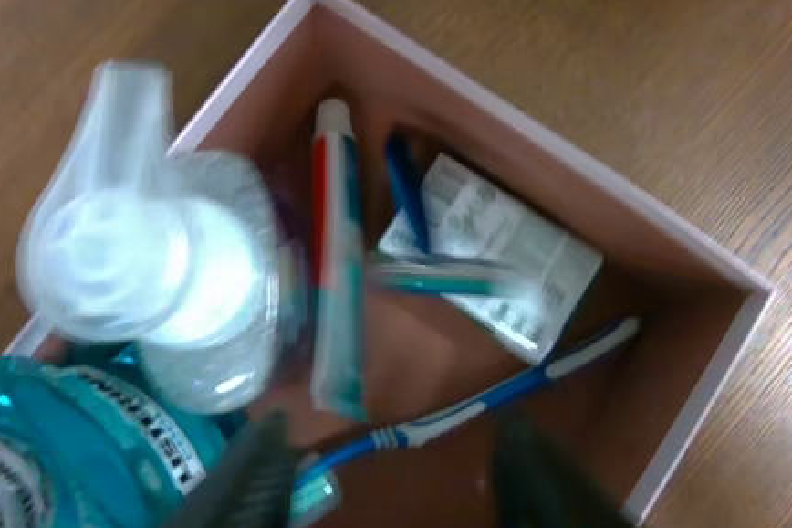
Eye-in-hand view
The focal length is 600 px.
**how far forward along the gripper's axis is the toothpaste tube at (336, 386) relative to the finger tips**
11 cm from the fingertips.

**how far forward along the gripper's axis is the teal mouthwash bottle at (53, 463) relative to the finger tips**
3 cm from the fingertips.

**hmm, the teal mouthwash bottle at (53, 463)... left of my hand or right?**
Left, no doubt.

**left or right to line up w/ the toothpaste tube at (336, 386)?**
Easy: left.

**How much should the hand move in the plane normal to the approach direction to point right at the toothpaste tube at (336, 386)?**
Go 2 cm left and 9 cm down.

